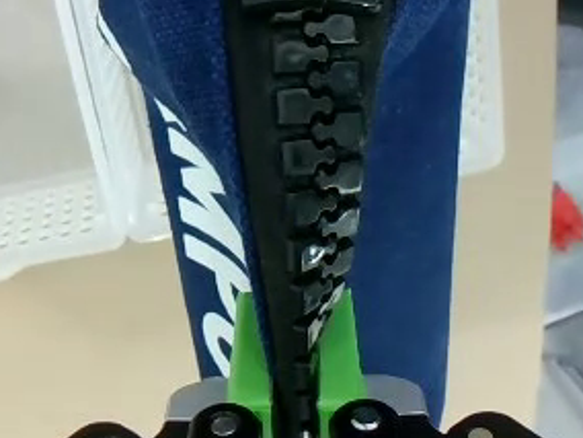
Which is the more distant of the pouch near (x=419, y=31) and pixel (x=85, y=17)?
Pixel (x=85, y=17) is more distant.
Pixel (x=575, y=307): less than 0.7 m from camera?
nope
Does pixel (x=150, y=402) fall at a range of less than 0.3 m from the camera?
nope
0.22 m — is pixel (x=499, y=202) closer than that to the camera?
nope
Can you tell me whether pixel (x=74, y=284) or pixel (x=128, y=177) is closer to the camera?
It looks like pixel (x=128, y=177) is nearer.
How far is pixel (x=487, y=140) from where the picture was taken?
Around 0.406 m.
